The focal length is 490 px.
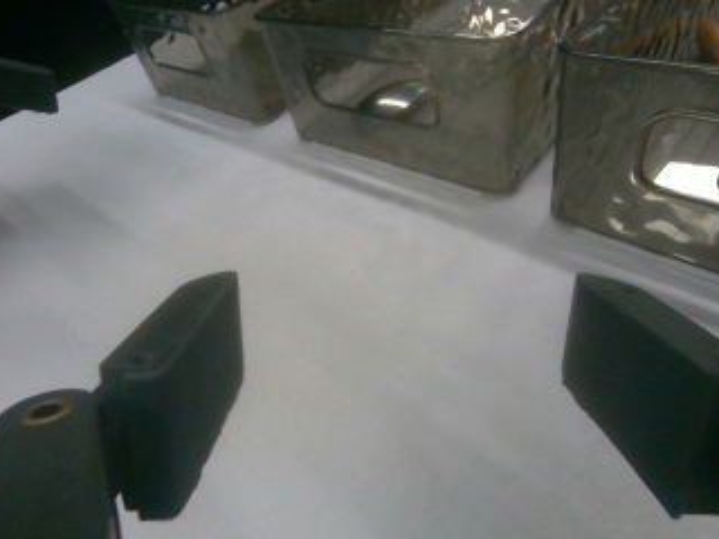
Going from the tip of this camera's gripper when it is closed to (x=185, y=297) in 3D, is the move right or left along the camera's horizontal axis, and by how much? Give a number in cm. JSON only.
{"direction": "left", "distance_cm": 3.9}

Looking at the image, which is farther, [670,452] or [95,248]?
[95,248]

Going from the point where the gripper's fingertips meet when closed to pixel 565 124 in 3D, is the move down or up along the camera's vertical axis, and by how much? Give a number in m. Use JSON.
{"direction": "up", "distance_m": 0.061}

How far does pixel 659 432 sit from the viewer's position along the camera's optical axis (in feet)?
0.238

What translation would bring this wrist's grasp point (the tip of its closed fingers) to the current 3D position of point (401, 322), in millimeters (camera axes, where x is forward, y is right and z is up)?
(84, 8, -15)

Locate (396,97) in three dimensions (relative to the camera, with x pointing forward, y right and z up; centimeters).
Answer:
(25.0, 1.9, 8.8)

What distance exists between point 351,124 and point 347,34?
53 millimetres

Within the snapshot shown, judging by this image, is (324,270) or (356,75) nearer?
(324,270)

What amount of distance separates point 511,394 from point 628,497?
0.044 m

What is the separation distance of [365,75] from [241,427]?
178 mm

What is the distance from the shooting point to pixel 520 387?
0.167 m

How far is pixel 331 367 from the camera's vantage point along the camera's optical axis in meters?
0.188

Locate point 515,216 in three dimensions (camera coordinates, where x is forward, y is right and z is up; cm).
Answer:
(22.4, 7.2, 2.4)

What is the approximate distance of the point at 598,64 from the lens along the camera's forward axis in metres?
0.160

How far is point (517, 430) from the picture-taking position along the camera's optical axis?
15.7 cm

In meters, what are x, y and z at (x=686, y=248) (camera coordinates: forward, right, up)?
(0.181, 0.122, 0.008)

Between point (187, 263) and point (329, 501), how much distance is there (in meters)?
0.146

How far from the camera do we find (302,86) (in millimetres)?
276

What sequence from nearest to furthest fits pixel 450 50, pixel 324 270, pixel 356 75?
pixel 450 50
pixel 324 270
pixel 356 75

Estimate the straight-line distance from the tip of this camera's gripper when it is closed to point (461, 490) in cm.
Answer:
7.3

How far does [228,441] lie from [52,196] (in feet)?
0.811

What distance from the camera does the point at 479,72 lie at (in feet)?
0.635

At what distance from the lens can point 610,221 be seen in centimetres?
19.7

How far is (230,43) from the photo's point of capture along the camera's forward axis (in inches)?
11.76

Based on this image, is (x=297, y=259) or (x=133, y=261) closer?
(x=297, y=259)

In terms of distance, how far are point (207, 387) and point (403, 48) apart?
0.179 m

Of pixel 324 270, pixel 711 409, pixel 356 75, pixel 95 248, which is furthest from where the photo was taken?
pixel 95 248
